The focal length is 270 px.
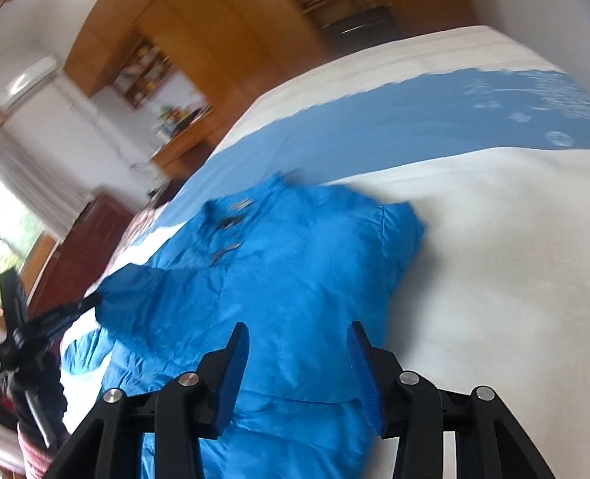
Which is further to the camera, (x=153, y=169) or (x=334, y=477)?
(x=153, y=169)

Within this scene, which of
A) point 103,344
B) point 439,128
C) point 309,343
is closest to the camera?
point 309,343

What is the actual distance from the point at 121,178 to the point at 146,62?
4.333ft

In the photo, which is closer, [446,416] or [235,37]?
[446,416]

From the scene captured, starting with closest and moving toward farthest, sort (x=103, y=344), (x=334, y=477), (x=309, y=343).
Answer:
(x=334, y=477), (x=309, y=343), (x=103, y=344)

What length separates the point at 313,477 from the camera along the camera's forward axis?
121mm

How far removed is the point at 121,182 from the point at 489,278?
10.258 ft

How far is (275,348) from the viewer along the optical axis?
7.58 inches

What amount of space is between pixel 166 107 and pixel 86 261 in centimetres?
204.0

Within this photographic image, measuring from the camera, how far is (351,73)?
624 mm

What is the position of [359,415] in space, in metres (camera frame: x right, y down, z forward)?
(0.041, 0.111, 0.141)

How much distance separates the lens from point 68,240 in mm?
1802

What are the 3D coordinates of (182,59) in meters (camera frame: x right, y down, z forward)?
(-0.921, -1.511, 1.711)

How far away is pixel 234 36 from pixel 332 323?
2.13 meters

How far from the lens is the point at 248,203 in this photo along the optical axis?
0.40 metres

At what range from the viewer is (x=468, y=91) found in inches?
12.44

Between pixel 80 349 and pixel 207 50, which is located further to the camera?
pixel 207 50

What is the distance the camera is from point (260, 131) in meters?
0.66

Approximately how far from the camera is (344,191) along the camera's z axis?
283 mm

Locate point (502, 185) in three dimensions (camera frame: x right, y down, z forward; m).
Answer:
(0.197, -0.056, 0.197)

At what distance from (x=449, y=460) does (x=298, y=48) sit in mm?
2104

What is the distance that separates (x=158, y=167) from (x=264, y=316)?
10.400ft

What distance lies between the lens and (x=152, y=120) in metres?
2.77
